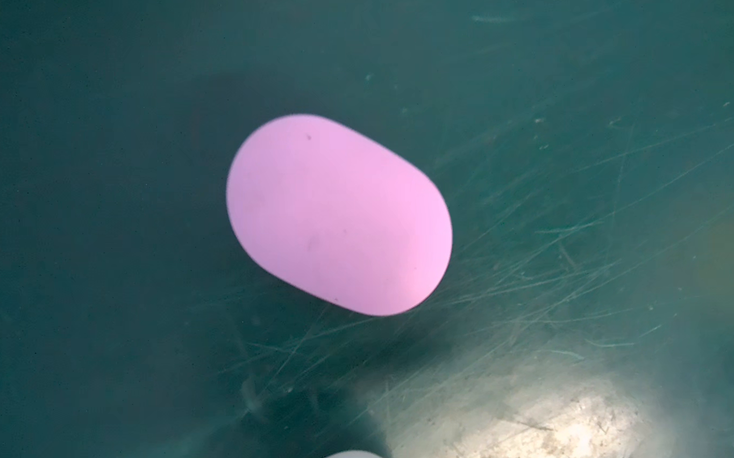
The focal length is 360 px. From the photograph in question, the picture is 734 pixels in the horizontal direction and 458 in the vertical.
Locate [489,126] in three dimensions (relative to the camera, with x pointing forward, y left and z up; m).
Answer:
(0.132, -0.044, 0.033)

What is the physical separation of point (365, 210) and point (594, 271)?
9.8 cm

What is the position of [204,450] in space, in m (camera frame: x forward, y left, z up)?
(0.116, 0.053, -0.068)

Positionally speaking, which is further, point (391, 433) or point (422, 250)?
point (391, 433)

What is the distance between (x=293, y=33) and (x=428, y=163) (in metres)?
0.055

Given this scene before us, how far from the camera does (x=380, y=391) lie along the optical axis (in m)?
0.122

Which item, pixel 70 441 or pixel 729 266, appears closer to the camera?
pixel 70 441

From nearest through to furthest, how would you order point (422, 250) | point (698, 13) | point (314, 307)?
point (422, 250)
point (314, 307)
point (698, 13)

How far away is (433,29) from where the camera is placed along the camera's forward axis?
0.132 metres

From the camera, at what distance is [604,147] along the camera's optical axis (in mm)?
136

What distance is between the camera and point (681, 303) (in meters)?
0.136

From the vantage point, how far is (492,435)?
125 millimetres

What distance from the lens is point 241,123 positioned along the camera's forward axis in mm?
124

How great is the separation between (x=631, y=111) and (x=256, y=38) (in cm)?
13.5

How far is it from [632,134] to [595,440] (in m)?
0.115

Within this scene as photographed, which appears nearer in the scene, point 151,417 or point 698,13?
point 151,417

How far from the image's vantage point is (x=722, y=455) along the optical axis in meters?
0.134

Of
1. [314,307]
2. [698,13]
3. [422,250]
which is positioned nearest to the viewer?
[422,250]

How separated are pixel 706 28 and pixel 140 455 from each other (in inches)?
9.81

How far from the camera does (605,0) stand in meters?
0.139

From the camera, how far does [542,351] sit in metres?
0.129

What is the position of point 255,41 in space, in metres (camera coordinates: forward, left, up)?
(0.126, 0.032, 0.051)

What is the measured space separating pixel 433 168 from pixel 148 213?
90 millimetres
